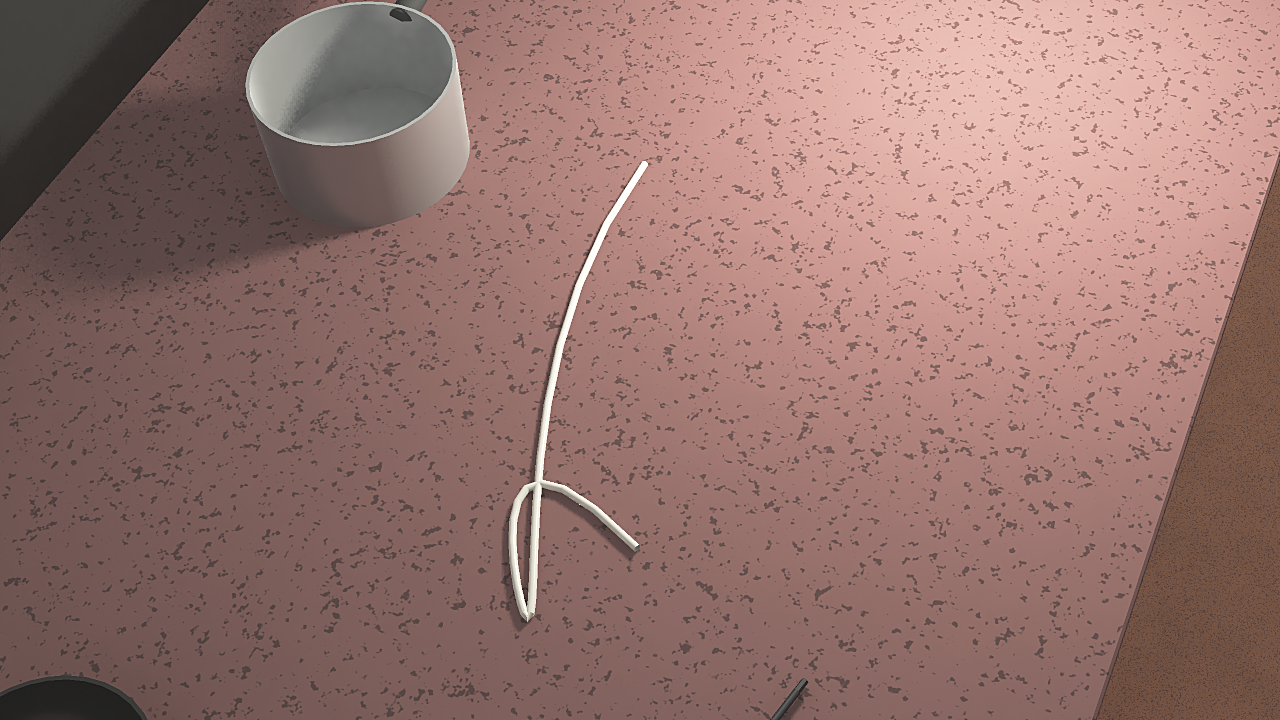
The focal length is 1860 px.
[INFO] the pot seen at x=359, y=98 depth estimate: 1.60 meters
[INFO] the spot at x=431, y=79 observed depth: 1.58 meters
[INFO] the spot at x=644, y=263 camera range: 1.47 meters
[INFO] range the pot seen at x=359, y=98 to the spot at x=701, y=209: 0.33 meters
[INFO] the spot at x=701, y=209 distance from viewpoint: 1.50 meters
